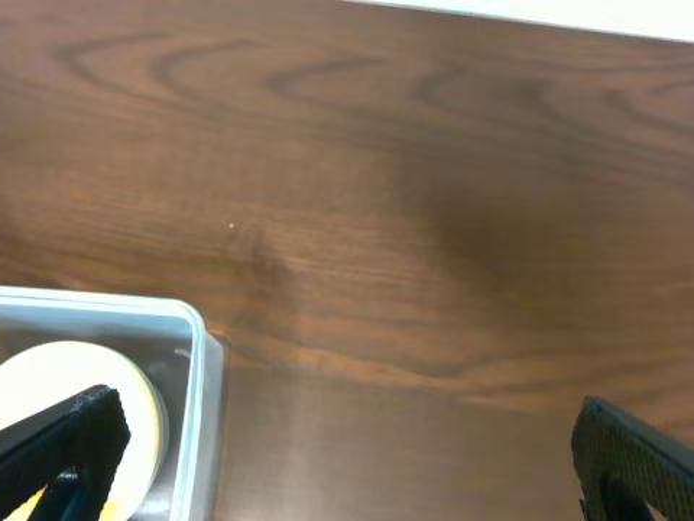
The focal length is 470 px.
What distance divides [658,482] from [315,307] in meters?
0.30

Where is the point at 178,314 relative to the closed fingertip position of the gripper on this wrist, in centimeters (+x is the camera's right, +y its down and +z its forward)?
(-9.5, -0.3, 17.3)

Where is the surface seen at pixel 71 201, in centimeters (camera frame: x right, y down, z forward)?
(-23.0, -4.9, 38.8)

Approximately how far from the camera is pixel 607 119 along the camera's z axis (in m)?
0.41

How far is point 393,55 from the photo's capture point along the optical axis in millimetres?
427

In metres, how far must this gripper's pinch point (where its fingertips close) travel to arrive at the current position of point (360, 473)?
0.26

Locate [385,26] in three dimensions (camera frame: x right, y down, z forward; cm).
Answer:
(3.6, -21.8, 43.6)

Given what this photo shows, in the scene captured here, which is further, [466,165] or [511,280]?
[466,165]

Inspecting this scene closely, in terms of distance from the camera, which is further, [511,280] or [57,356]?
[511,280]

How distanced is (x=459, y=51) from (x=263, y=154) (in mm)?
203

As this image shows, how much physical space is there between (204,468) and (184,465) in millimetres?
88

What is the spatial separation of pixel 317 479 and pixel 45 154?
351 mm

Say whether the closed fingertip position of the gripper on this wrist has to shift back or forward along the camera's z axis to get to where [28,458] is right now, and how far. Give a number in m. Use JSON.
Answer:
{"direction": "back", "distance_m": 0.025}

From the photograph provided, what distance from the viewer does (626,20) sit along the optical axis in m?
0.42

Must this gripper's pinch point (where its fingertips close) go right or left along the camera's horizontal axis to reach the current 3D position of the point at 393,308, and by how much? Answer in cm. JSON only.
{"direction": "right", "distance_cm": 3.7}

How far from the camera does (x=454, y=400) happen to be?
0.34 metres

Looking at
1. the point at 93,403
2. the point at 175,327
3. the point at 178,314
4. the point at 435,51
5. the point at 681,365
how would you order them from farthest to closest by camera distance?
the point at 435,51, the point at 681,365, the point at 175,327, the point at 178,314, the point at 93,403

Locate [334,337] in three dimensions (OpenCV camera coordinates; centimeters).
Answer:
(-0.9, 5.8, 35.6)

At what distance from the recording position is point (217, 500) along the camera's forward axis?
32.5 centimetres

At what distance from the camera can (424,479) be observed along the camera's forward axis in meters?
0.33

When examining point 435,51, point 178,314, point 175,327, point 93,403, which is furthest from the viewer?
point 435,51

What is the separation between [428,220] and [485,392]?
0.14 meters

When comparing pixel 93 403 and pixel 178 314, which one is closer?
pixel 93 403

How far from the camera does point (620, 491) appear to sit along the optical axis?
3.22 inches

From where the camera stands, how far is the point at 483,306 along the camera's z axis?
1.191 ft

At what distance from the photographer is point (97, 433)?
8.7cm

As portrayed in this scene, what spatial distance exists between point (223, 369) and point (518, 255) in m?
0.24
